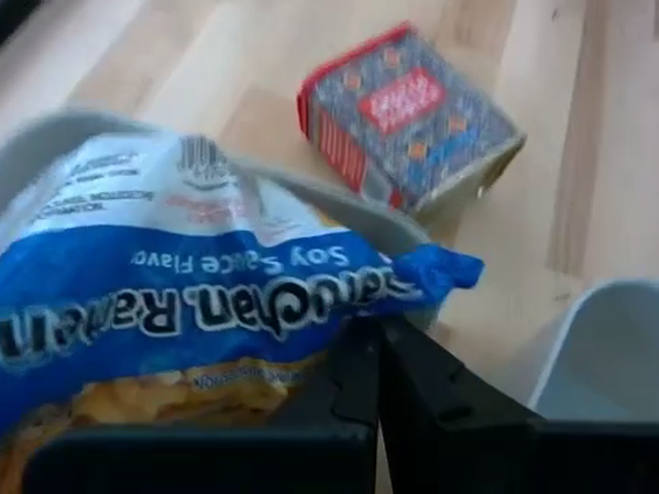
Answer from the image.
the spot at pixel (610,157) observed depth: 240 mm
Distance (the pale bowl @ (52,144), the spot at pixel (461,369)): 138 mm
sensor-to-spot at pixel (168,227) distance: 98 mm
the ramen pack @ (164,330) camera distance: 92 mm
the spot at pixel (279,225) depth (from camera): 103 mm
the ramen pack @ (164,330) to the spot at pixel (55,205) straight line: 37 mm
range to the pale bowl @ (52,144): 140 mm
